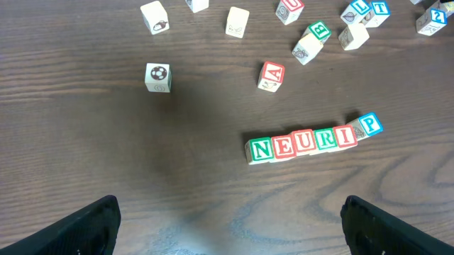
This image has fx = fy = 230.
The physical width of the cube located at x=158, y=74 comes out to 1.3 inches.
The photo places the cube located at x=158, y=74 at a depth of 12.1 inches.
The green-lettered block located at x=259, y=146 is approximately 1.3 inches in width.
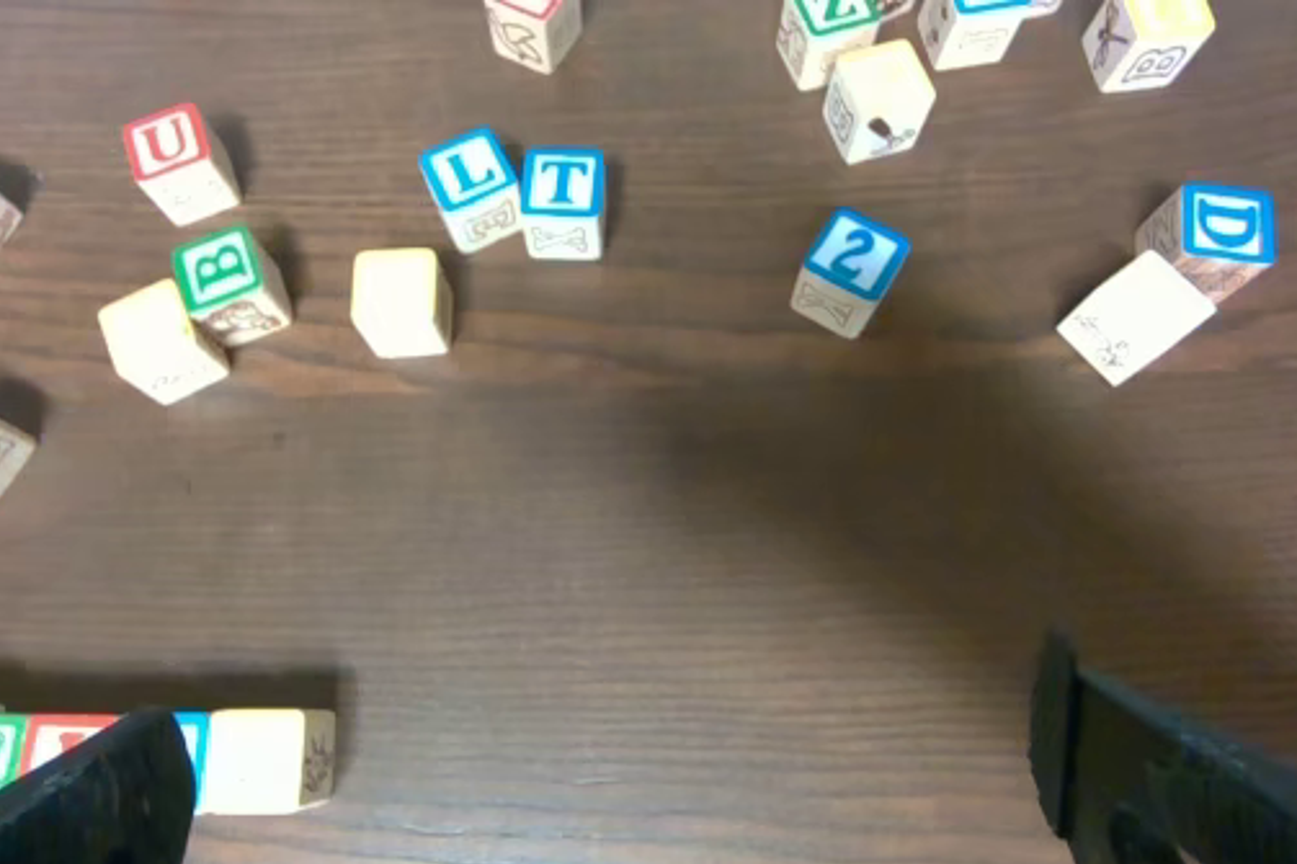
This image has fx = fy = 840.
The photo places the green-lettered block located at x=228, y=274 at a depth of 12.1 inches.
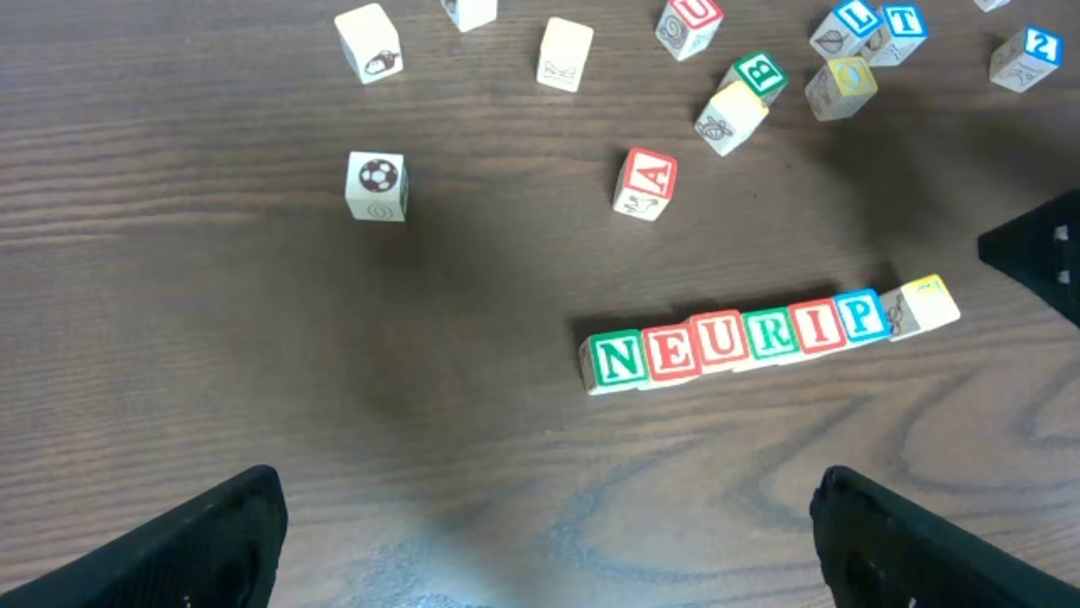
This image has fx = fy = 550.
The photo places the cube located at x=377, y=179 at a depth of 12.1 inches.
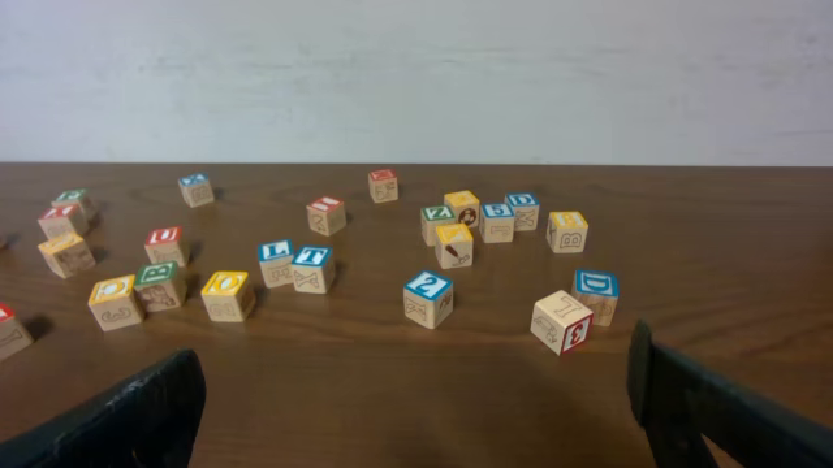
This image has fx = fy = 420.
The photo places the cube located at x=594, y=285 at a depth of 12.8 inches.
